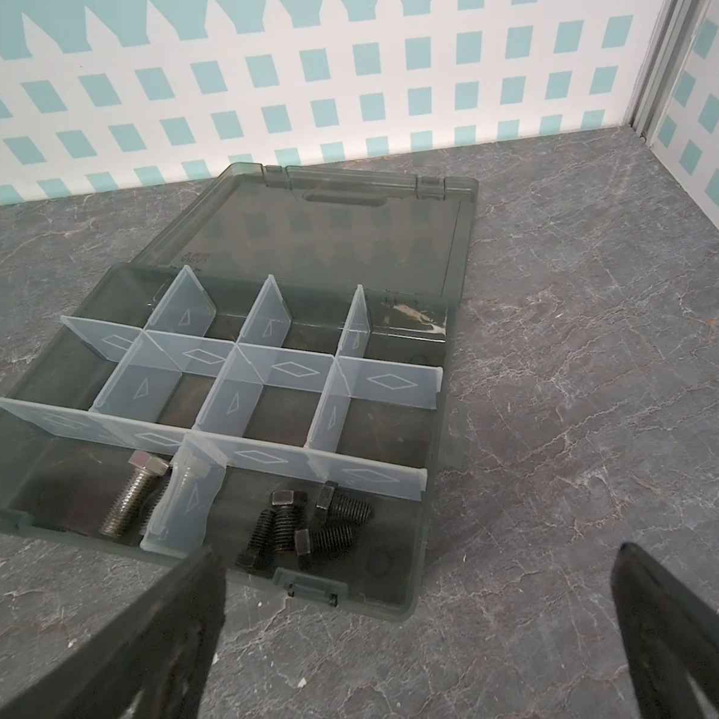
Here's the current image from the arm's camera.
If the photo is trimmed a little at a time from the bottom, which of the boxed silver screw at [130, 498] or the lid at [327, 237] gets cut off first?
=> The boxed silver screw.
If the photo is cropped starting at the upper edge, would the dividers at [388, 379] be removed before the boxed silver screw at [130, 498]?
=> Yes.
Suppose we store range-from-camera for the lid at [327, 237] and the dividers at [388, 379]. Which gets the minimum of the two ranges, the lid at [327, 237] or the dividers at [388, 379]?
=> The dividers.
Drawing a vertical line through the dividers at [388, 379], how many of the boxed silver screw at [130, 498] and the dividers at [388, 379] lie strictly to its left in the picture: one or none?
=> One.
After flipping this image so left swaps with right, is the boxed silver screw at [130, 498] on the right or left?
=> Right.
